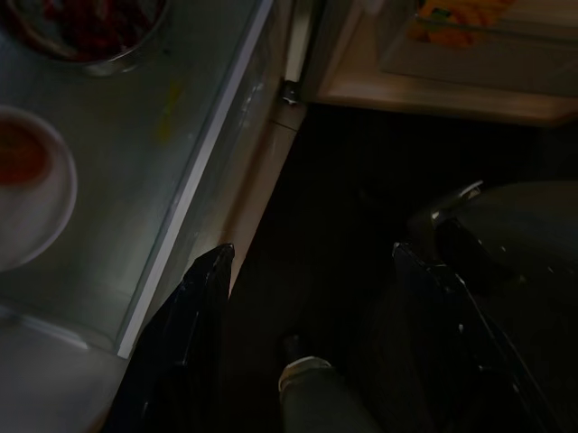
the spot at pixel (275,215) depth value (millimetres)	756
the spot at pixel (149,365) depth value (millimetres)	66
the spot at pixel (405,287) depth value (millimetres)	101
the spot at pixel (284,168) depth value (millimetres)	752
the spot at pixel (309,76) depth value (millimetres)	608
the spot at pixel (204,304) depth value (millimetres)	79
